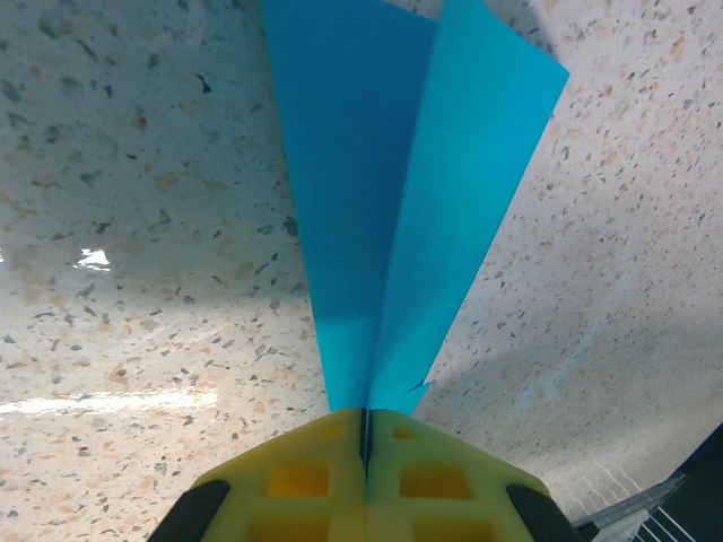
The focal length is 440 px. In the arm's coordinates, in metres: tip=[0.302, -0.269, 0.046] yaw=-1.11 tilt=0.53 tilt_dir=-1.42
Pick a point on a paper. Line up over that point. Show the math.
Paper: pixel (415, 117)
Going straight down, the gripper lands at: (303, 330)
Offset right in the picture ≈ 0.029 m
Offset up in the picture ≈ 0.052 m
Picture right, in the arm's axes = (cos(yaw), sin(yaw)) = (cos(-1.11), sin(-1.11)) = (0.445, -0.896)
Picture up, in the arm's axes = (-sin(yaw), cos(yaw)) = (0.896, 0.445)
Move = offset right · picture right + offset up · picture up = 0.029 · (0.445, -0.896) + 0.052 · (0.896, 0.445) = (0.059, -0.003) m
New position = tip + move = (0.302, -0.269) + (0.059, -0.003) = (0.361, -0.272) m
Distance to move = √(0.059² + (-0.003)²) = 0.059 m
Lined up before moving (within 0.02 m)? 0.059 ≥ 0.02, so no
